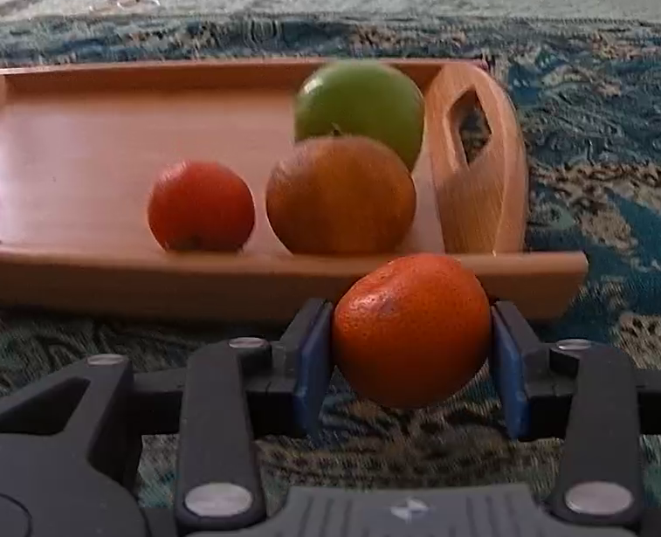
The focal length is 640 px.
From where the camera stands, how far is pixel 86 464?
0.07 metres

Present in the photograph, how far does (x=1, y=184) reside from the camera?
0.31 meters

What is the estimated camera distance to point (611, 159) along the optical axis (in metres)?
0.31

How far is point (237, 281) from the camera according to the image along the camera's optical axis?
0.21 meters

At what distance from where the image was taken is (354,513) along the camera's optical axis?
6.1 cm

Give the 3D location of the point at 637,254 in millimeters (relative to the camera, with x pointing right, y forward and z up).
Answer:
(119, 236, 3)

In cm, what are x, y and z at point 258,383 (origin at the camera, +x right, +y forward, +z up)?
(-1.1, 10.1, -1.8)

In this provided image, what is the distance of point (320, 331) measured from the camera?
125 millimetres

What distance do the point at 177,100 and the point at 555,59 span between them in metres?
0.27

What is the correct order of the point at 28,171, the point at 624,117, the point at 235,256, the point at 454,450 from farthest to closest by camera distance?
1. the point at 624,117
2. the point at 28,171
3. the point at 235,256
4. the point at 454,450

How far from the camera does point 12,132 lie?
0.38m

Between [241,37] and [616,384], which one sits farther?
[241,37]

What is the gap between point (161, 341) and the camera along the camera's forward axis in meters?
0.21

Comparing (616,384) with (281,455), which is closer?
(616,384)

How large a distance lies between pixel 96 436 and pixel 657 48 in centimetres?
60.0

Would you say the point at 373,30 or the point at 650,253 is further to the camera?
the point at 373,30

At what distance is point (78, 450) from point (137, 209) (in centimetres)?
22.4

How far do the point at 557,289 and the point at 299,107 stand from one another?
13.0 centimetres

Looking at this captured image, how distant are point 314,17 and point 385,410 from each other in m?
0.58

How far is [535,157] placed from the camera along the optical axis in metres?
0.32

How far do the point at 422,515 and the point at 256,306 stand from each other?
15.7cm

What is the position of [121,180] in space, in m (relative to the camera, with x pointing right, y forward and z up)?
(-0.103, 0.308, 0.040)

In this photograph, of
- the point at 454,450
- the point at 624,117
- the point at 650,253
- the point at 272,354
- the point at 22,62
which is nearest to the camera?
the point at 272,354
